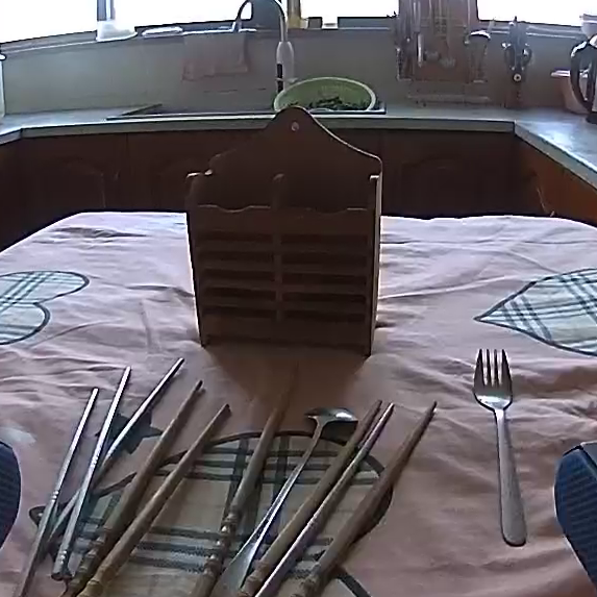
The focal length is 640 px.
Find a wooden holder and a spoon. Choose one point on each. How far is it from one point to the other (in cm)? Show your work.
Wooden holder: pixel (284, 212), depth ≈ 47.7 cm
Spoon: pixel (320, 418), depth ≈ 39.6 cm
Offset in the image plane ≈ 13.7 cm
Depth offset = 47.7 - 39.6 = 8.1 cm
Distance = √(offset in the image plane² + depth offset²) = √(13.7² + 8.1²) = 15.9 cm
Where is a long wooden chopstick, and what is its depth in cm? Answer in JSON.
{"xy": [308, 588], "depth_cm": 26.4}
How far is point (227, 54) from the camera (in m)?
2.194
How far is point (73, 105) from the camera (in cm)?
236.4
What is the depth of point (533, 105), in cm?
199.0
